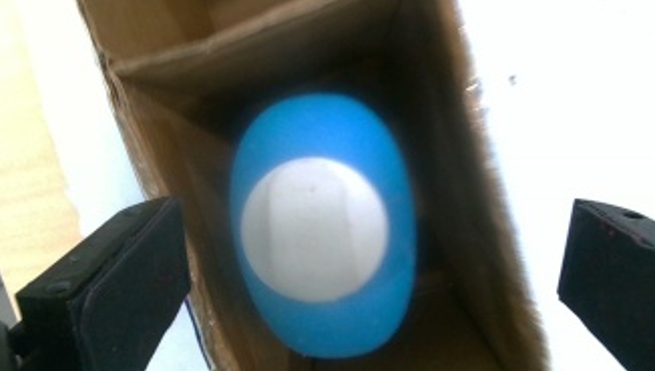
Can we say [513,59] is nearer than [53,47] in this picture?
Yes

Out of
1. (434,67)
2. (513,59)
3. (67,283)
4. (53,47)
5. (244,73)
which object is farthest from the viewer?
(53,47)

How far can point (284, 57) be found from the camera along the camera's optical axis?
7.14 inches

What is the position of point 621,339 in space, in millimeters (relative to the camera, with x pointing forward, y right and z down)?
(79, 54, 28)

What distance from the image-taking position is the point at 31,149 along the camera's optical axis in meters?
0.315

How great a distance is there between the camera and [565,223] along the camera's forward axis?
281 mm

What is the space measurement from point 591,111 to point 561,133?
2.3 cm

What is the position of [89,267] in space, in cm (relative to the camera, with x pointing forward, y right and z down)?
(6.7, -3.7, 1.3)

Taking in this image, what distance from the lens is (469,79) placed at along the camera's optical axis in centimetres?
12.5

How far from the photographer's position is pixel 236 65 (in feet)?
0.542

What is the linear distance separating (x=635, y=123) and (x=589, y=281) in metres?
0.242

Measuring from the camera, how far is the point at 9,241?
324mm

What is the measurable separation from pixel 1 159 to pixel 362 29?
290 millimetres

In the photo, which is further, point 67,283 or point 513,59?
point 513,59

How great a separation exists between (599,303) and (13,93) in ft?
1.218

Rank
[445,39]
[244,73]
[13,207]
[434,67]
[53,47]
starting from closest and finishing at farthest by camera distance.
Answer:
[445,39] → [434,67] → [244,73] → [53,47] → [13,207]

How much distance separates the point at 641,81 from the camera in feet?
0.889

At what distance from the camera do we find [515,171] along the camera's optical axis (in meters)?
0.280

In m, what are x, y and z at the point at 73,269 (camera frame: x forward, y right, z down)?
(0.067, -0.039, 0.013)

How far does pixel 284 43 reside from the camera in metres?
0.159

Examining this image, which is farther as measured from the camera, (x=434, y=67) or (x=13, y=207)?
(x=13, y=207)

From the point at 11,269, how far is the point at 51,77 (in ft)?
0.487

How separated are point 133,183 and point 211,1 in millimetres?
132
